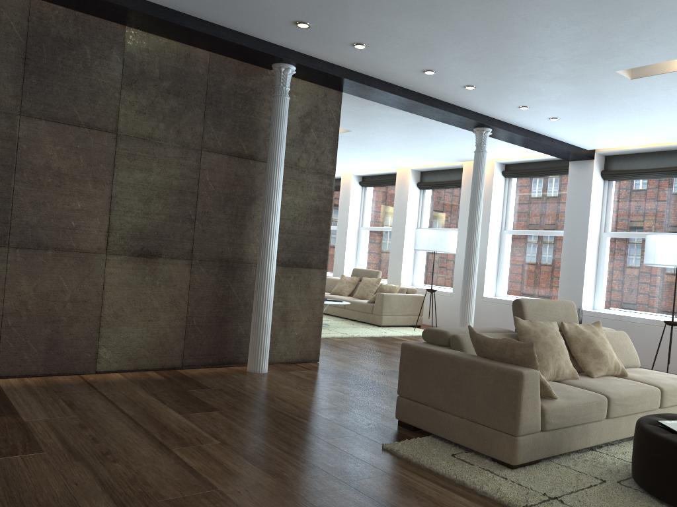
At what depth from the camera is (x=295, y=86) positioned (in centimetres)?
590

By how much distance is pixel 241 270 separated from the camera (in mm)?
5640

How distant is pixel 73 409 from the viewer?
3829mm

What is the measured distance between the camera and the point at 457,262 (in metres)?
10.5

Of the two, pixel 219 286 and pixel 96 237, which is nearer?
pixel 96 237

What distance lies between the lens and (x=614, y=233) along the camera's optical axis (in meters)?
8.63

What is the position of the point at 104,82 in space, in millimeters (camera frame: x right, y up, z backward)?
(-1914, 1401, -4789)

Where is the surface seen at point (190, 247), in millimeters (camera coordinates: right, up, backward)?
(-1339, 57, -5314)

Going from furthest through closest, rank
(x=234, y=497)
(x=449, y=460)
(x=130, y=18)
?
(x=130, y=18) > (x=449, y=460) > (x=234, y=497)

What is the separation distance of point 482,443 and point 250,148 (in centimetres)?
347

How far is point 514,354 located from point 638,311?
18.9 ft

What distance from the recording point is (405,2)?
418cm

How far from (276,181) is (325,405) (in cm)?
213

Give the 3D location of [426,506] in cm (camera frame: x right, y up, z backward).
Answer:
(42, -120, -278)

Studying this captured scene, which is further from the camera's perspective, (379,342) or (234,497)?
(379,342)

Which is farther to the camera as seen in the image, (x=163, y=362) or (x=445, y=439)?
(x=163, y=362)

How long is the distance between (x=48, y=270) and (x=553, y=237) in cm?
749

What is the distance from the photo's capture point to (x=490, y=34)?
15.2 ft

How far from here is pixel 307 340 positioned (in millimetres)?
6154

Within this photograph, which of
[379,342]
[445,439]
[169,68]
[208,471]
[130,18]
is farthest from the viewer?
[379,342]

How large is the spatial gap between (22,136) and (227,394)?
2.51 m

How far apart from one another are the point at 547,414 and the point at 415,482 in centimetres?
96

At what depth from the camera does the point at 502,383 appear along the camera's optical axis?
342 centimetres
